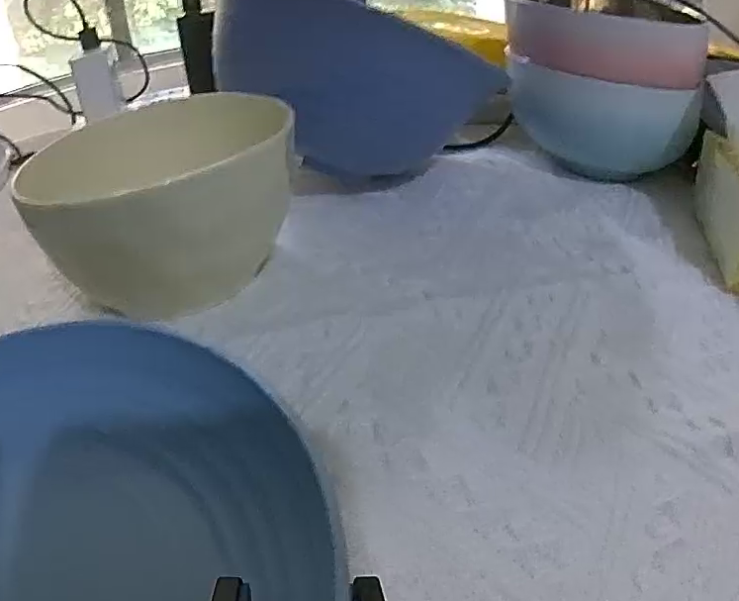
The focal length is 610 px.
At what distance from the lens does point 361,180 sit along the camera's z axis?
1.116 feet

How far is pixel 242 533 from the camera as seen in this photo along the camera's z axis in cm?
13.7

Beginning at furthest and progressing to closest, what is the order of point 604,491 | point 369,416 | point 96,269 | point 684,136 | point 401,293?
point 684,136, point 401,293, point 96,269, point 369,416, point 604,491

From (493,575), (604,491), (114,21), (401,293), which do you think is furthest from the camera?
(114,21)

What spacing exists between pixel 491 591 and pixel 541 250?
171 millimetres

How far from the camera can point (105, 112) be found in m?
0.401

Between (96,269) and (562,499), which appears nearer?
(562,499)

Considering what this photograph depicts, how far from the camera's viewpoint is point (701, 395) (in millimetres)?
192

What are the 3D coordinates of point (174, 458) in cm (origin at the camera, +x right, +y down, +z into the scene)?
(-5.4, 4.3, 15.9)

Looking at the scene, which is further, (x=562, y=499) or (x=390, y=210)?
(x=390, y=210)

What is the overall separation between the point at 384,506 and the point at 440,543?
0.77 inches

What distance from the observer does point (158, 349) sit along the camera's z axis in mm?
172

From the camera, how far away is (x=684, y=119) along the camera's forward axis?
0.290 meters

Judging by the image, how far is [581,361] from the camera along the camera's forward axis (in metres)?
0.208

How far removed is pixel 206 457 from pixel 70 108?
0.417 meters

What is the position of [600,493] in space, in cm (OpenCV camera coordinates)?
(6.8, 5.2, 16.1)

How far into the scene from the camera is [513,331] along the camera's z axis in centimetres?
22.3

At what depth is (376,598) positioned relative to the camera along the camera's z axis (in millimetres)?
101

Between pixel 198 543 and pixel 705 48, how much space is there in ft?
1.101

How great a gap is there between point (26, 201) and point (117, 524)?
12.3 centimetres

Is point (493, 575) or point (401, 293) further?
point (401, 293)

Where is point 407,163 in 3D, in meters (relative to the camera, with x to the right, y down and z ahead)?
(0.020, -0.071, 0.312)

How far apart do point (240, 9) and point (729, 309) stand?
0.253m
